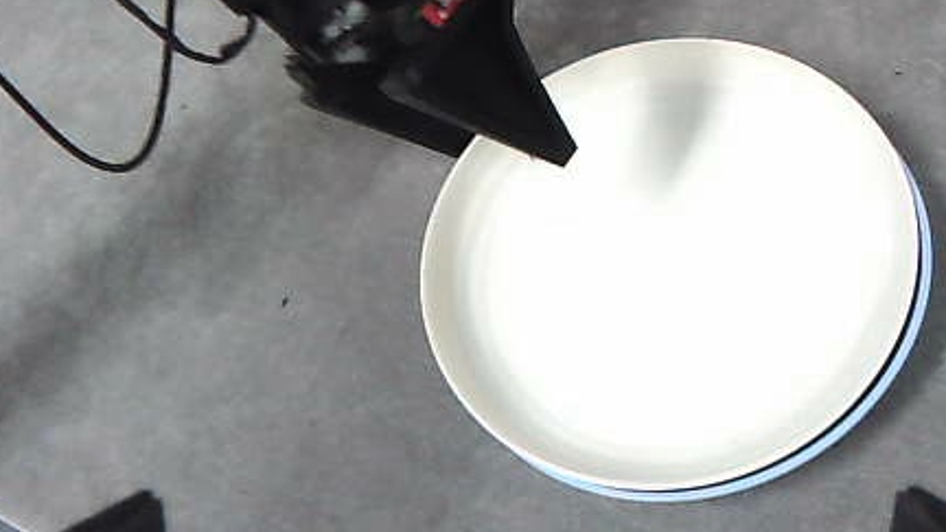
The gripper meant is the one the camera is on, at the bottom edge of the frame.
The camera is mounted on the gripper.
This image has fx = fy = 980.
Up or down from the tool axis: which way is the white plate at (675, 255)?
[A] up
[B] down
[B]
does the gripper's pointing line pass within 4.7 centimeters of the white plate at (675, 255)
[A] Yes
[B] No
[B]
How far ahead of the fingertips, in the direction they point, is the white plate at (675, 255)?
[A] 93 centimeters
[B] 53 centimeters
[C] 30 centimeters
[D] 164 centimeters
[C]
